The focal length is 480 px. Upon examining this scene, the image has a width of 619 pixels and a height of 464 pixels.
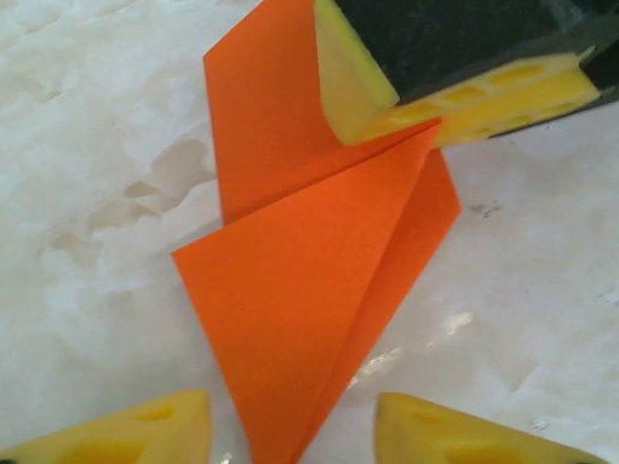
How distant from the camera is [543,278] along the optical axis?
18.4cm

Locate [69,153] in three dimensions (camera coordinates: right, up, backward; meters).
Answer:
(-0.106, 0.035, -0.207)

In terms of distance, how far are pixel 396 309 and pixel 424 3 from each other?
0.119m

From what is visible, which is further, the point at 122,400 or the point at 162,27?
the point at 162,27

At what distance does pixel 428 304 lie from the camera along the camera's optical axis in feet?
0.593

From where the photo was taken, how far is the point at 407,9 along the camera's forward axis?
85mm

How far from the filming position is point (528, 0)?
72mm

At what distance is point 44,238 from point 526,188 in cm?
19.9

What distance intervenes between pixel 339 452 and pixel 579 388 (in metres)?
0.087

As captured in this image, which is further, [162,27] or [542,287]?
[162,27]

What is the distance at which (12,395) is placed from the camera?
170 millimetres

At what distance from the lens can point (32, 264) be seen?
0.618ft

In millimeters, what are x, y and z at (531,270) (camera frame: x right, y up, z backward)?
(85, -15, -185)

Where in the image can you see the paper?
(310,262)

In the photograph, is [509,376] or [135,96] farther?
[135,96]

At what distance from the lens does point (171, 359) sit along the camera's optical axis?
0.174m

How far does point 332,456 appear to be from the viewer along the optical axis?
162 millimetres

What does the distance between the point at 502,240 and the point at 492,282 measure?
18 millimetres
